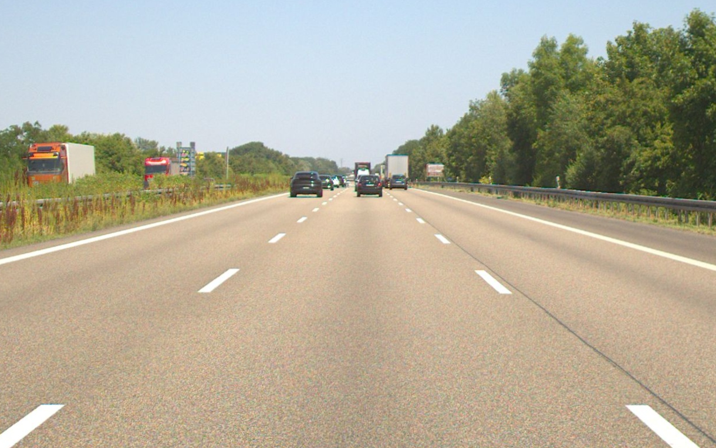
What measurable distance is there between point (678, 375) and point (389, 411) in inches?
132

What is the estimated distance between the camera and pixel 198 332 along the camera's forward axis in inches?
757

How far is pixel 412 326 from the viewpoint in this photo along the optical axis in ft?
66.0

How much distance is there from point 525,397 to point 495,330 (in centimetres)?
579

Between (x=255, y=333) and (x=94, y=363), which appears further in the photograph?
(x=255, y=333)

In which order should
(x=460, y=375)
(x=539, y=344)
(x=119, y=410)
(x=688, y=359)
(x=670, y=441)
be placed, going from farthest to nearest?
(x=539, y=344), (x=688, y=359), (x=460, y=375), (x=119, y=410), (x=670, y=441)

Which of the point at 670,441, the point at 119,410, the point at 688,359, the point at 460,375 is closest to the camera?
the point at 670,441

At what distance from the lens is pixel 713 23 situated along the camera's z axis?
75494 mm

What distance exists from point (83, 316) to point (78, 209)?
28824mm

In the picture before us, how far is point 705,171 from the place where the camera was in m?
76.6

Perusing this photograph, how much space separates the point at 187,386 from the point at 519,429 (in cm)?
314

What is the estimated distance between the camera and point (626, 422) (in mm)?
12497

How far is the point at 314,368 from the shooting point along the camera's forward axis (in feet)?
51.9

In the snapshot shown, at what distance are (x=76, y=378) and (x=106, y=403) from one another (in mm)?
1691

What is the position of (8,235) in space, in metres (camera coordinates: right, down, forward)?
(-6.77, 0.22, 39.15)

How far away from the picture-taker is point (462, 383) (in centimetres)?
1480

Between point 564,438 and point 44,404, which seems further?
point 44,404

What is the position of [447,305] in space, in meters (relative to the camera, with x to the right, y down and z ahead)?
(1.04, 0.93, 23.29)

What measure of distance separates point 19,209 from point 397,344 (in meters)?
29.2

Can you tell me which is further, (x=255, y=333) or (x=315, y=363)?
(x=255, y=333)

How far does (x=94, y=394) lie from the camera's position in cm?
1396

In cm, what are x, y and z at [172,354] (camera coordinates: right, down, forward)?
(-154, 109, 1686)

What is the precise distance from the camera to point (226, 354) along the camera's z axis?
16948 mm
